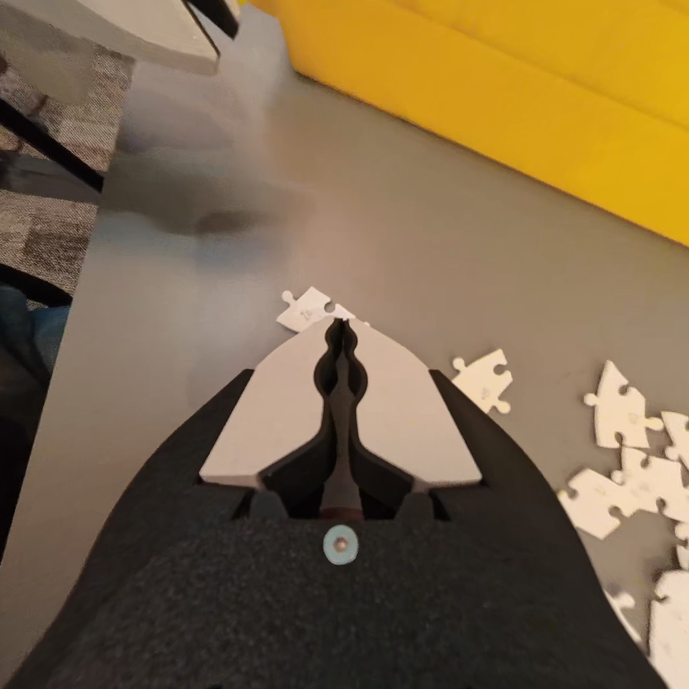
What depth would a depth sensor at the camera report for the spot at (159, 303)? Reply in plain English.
Somewhere near 15.1 centimetres.
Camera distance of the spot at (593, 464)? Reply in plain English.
14.0 centimetres from the camera.
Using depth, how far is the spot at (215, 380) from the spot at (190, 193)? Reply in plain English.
Just about 10.2 centimetres.
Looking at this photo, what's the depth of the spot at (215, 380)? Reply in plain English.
Estimated at 14.7 centimetres.
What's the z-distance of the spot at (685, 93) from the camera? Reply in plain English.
It's roughly 9.3 centimetres from the lens.
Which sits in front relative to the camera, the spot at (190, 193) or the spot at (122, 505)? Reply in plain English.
Closer: the spot at (122, 505)
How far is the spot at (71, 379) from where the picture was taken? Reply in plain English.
14.7 centimetres.
